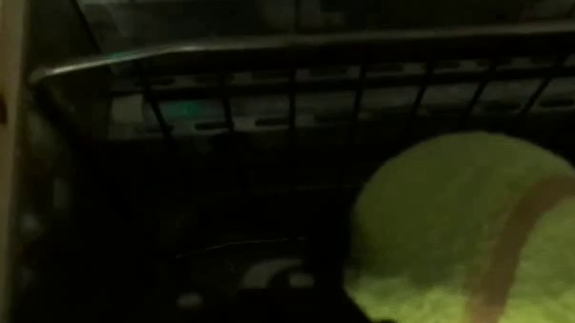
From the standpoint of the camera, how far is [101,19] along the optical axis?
0.816 feet

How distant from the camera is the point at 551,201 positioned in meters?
0.145

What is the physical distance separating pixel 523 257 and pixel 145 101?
0.169 meters

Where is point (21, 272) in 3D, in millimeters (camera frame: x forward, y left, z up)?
(169, 62, -26)

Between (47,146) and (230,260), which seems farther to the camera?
(230,260)

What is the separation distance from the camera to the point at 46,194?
19.0 centimetres

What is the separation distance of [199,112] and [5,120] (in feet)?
0.346

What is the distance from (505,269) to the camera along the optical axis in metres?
0.141

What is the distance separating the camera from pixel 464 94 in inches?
10.66

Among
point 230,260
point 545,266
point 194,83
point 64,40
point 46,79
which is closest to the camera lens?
point 545,266

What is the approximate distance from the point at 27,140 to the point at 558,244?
0.128 meters

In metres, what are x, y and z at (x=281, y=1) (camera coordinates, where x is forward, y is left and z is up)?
(0.245, 0.002, 0.056)

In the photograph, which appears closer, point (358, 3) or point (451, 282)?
point (451, 282)

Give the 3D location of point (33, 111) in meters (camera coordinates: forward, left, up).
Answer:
(0.186, 0.065, 0.013)

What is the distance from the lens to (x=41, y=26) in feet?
0.653

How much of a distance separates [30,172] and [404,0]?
0.140m

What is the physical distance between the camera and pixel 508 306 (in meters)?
0.139

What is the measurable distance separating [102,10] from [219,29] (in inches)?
1.61

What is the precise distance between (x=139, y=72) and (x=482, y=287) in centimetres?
16.7

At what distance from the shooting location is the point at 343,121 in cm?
27.4

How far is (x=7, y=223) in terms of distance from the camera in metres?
0.166

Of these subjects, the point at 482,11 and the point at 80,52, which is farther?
the point at 482,11

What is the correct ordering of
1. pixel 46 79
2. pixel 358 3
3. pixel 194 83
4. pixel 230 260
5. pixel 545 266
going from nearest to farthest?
1. pixel 545 266
2. pixel 46 79
3. pixel 358 3
4. pixel 194 83
5. pixel 230 260
